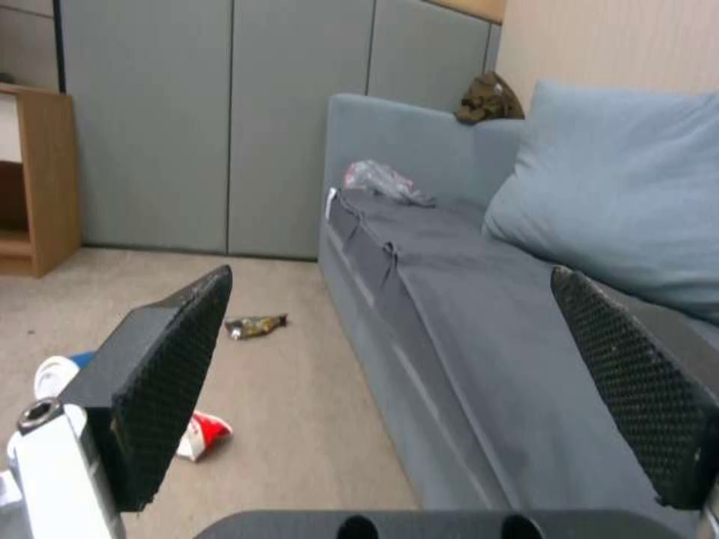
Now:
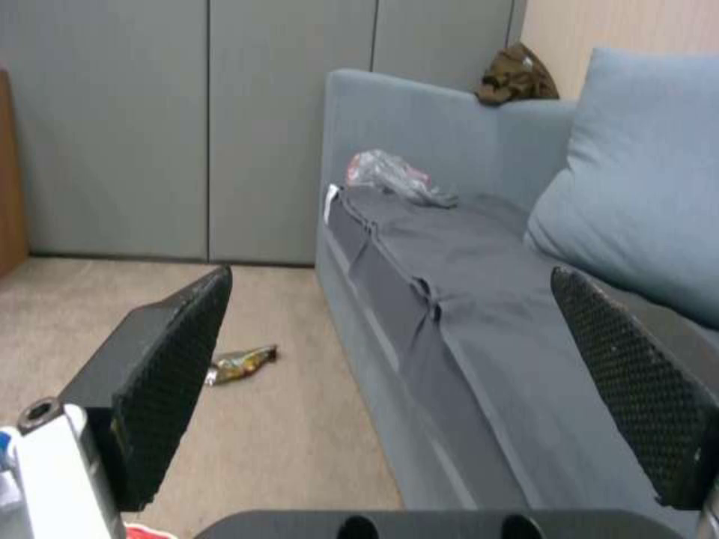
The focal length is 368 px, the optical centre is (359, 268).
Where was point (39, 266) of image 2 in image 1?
[90, 254]
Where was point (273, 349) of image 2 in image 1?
[284, 317]
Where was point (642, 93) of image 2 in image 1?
[567, 117]
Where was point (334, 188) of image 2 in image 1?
[333, 190]
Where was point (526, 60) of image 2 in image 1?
[496, 86]
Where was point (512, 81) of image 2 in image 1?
[485, 104]
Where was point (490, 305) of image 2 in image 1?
[432, 258]
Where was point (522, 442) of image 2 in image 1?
[435, 320]
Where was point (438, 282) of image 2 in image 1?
[400, 246]
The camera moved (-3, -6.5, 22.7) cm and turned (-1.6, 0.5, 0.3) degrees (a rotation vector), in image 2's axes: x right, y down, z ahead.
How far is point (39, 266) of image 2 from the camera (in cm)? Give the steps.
Same point in image 1: (90, 254)
Lens distortion: small
Without the rotation = (90, 254) rotated by (1.6, -0.5, -0.3) degrees = (85, 245)
Disparity in x = 85 - 39 = 46 px
Pixels from centre = 85 - 359 = -274 px
Depth = (focal length * move right - pixels from centre * move ahead) / disparity = (368 * (-3) - (-274) * 22.7) / 46 = (-1104 - (-6219.8)) / 46 = 5115.8 / 46 = 111.2 cm
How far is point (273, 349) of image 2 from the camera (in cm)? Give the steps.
Same point in image 1: (284, 317)
Lens distortion: small, but non-square pixels can throw off triangulation
Estimated depth: about 87.6 cm
